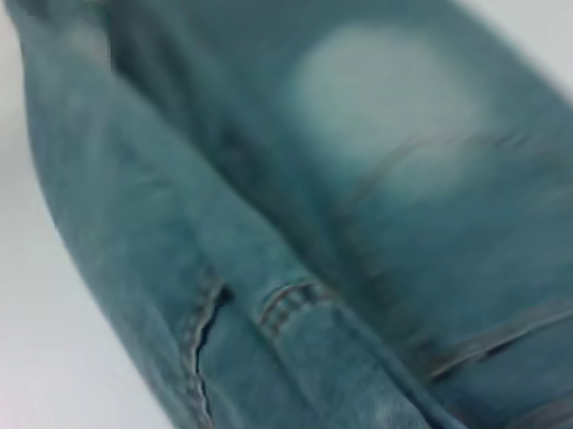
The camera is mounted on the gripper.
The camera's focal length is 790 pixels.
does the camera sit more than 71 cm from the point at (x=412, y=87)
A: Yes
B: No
B

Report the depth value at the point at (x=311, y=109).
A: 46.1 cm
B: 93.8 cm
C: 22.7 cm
A

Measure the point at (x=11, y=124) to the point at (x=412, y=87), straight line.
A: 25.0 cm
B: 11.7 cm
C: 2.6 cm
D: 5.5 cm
A

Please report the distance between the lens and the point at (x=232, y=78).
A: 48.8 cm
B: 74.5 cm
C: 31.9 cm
A

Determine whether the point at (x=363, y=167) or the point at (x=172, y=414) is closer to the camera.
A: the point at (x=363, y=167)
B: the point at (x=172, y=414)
B

